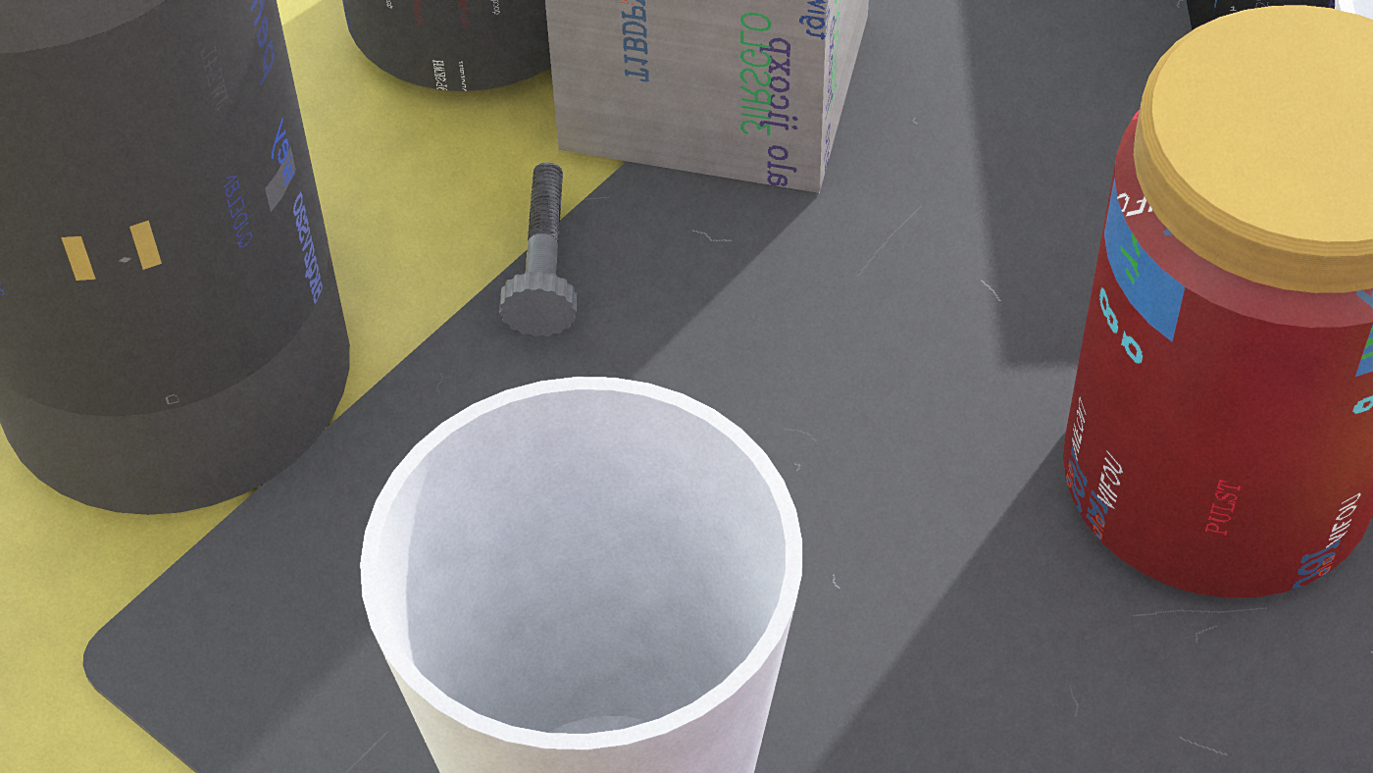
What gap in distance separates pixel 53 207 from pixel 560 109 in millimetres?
176

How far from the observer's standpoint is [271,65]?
0.503 m

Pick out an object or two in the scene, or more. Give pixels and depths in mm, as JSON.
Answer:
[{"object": "bolt", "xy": [539, 285], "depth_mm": 589}]

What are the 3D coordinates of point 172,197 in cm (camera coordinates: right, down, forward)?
(-10.6, -3.9, 49.4)

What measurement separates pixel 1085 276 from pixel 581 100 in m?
0.138

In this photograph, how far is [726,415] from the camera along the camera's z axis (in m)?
0.588

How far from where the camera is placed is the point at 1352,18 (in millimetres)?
490

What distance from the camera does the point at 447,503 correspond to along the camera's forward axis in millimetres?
462

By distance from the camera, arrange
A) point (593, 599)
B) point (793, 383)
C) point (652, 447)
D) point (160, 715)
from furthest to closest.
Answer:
point (793, 383) > point (160, 715) > point (593, 599) > point (652, 447)

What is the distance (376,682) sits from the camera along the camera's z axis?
54.5 centimetres

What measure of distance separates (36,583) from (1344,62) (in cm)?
31.8

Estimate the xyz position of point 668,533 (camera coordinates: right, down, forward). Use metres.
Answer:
(-0.004, 0.030, 0.483)

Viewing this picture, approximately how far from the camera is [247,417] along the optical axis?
55.8cm

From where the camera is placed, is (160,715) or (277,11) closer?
(277,11)

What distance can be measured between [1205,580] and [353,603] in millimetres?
196

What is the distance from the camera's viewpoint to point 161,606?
0.558 m

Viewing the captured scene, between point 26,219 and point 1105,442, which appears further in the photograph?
point 1105,442

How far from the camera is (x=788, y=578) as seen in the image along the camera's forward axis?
1.413 ft
